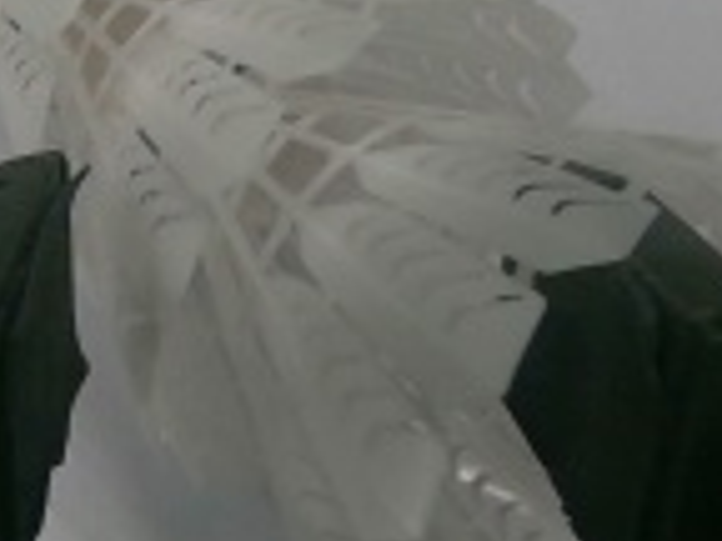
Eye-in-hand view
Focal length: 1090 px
Depth to the spot at pixel (37,303), please. Reply in plain English.
Along the camera's viewing axis, the spot at pixel (37,303) is 8.2 centimetres out.
ok so the spot at pixel (2,293) and the spot at pixel (589,37), which one is further away from the camera in this shot
Reply in plain English.
Seen from the camera, of the spot at pixel (2,293) and the spot at pixel (589,37) the further one is the spot at pixel (589,37).
Checking: how far is the spot at pixel (37,303) from the spot at pixel (549,418)? Reply in plain English.
In the real scene, the spot at pixel (37,303) and the spot at pixel (549,418) are separated by 4.1 centimetres, point to point.
From where the camera is, is the spot at pixel (549,418) the more distant one compared to the spot at pixel (619,107)?
No
